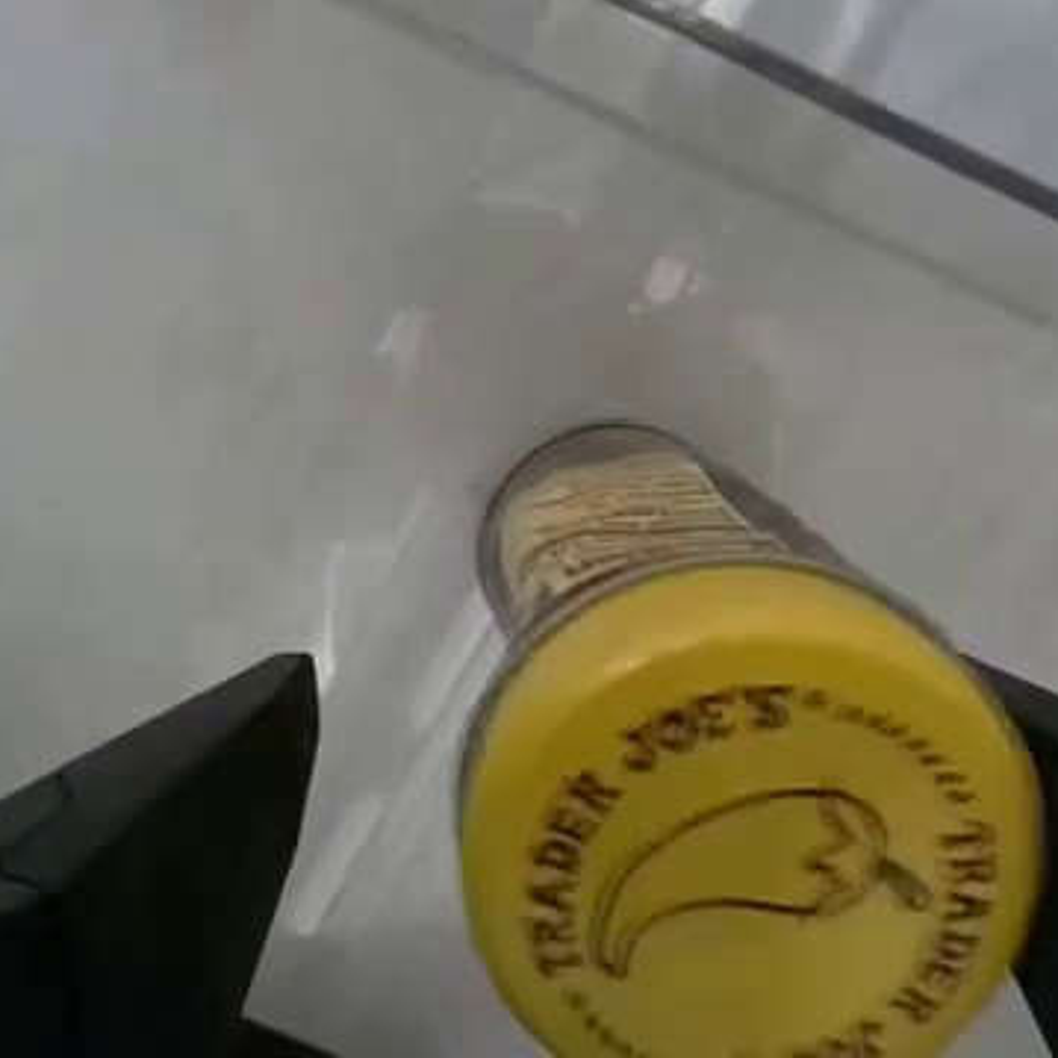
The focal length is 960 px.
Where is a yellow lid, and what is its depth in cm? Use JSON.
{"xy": [752, 797], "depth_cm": 7.6}
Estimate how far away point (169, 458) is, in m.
0.186
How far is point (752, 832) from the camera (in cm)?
7.7
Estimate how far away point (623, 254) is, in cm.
18.1
